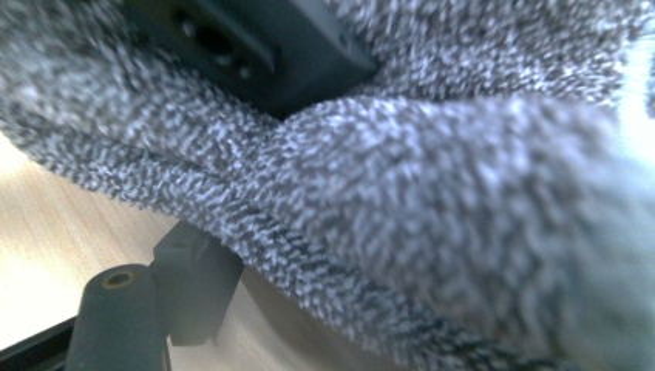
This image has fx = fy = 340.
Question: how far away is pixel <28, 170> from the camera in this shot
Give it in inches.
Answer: 4.9

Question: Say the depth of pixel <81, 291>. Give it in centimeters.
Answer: 10.1

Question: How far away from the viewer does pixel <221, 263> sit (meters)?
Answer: 0.079

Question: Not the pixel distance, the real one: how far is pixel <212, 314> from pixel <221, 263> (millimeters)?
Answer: 12

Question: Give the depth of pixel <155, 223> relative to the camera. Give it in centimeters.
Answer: 11.2

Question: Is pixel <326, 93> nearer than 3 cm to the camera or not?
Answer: No

